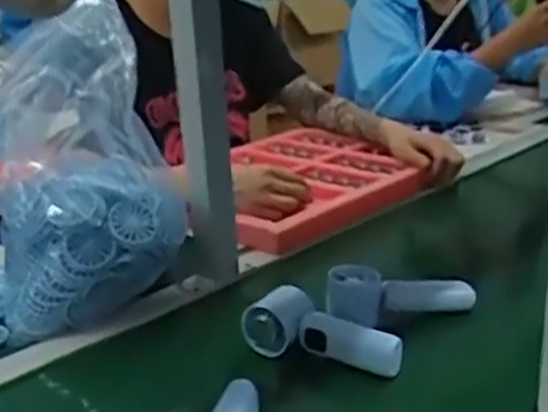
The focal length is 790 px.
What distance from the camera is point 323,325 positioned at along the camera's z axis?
74.6 centimetres

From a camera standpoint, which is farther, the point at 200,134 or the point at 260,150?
the point at 260,150

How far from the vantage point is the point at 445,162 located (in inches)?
47.28

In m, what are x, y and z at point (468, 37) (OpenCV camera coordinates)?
(0.432, -0.373, 1.779)

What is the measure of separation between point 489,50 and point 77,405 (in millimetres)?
1274

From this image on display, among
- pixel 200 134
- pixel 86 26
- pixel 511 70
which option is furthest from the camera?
pixel 511 70

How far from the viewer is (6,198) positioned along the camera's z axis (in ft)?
2.65

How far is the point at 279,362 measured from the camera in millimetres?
770

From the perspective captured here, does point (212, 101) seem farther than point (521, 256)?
No

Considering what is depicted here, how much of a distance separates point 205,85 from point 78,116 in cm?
14.5

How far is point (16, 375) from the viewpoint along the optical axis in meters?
0.78

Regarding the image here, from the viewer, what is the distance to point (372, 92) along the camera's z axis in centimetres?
175.2

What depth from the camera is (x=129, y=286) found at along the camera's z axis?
0.84 m

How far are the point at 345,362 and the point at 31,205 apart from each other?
1.146 feet

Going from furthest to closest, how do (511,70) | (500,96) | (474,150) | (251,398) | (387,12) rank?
(511,70) > (500,96) > (474,150) > (387,12) > (251,398)

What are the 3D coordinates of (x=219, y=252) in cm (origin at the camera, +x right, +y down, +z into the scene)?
(-6.5, 5.5, 94.1)

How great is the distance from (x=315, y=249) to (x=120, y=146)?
365 millimetres

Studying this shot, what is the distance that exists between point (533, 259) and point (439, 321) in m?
0.56

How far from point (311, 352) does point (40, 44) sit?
404 millimetres

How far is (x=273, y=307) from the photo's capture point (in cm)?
76.5

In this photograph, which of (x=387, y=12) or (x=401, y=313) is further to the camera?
(x=387, y=12)

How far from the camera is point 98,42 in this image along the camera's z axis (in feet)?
2.58

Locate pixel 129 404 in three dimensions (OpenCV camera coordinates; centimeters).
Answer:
(-16.0, 21.9, 86.1)
